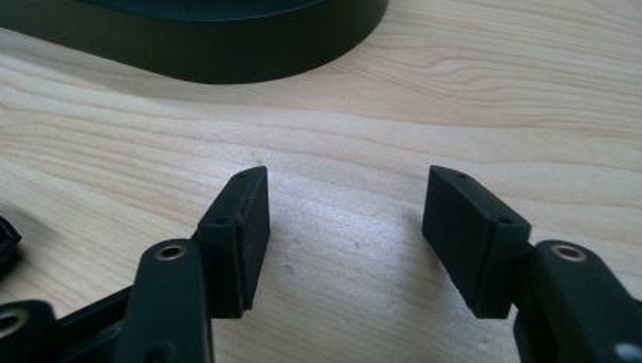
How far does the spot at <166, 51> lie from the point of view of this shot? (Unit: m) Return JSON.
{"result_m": 0.128}
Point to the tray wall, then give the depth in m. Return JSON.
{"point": [227, 60], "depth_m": 0.129}
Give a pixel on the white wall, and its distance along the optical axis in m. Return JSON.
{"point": null, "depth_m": null}
